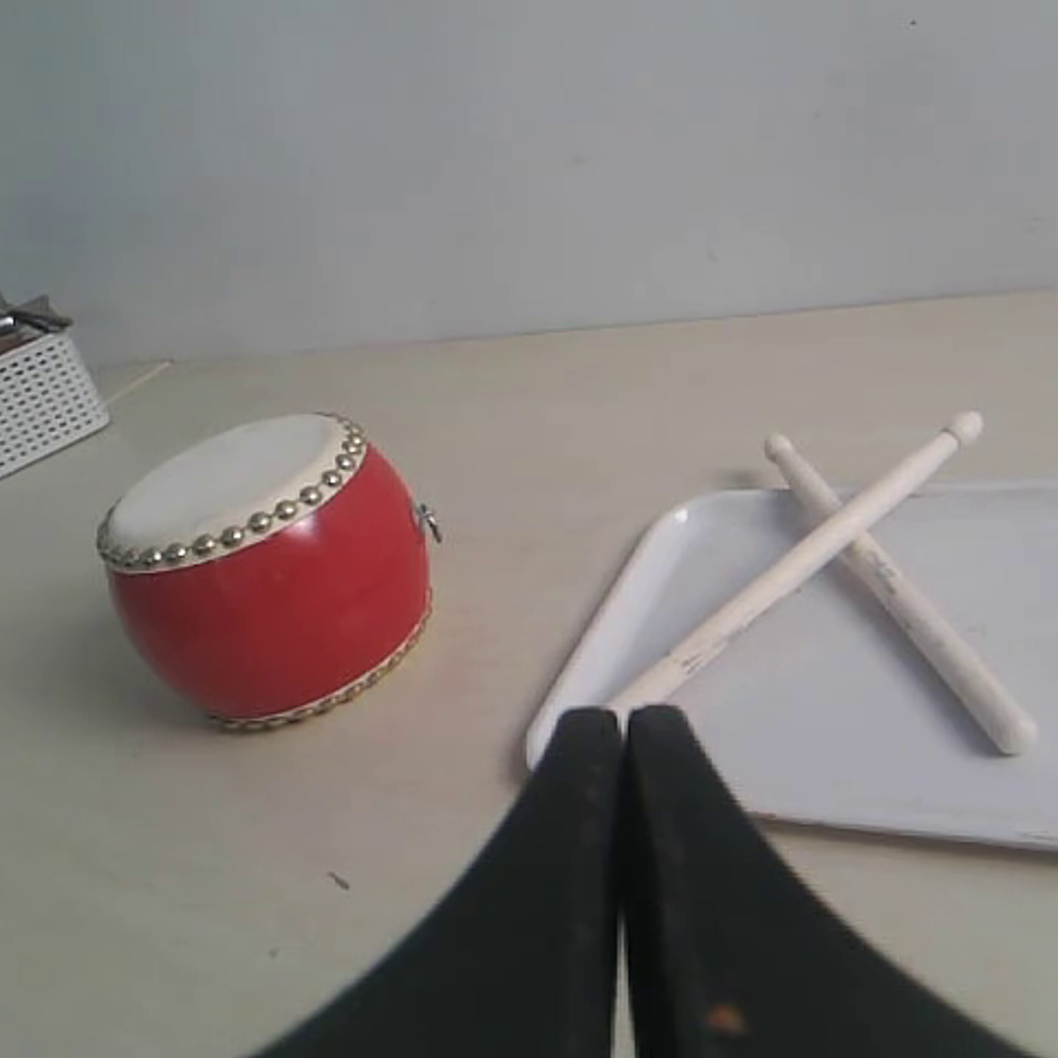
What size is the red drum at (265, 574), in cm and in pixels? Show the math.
Real size ≈ 13.1 cm
Edge pixels: (155, 667), (394, 468)
Size in the image = √((394 − 155)² + (667 − 468)²) = 311 px
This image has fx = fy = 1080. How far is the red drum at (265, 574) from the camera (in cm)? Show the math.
Depth = focal length × real size ÷ size in the image = 1080 × 13.1 ÷ 311 = 45.5 cm
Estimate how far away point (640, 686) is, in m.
0.432
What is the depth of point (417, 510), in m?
0.520
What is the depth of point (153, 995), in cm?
38.3
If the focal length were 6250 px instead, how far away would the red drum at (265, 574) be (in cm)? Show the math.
Depth = focal length × real size ÷ size in the image = 6250 × 13.1 ÷ 311 = 263.3 cm
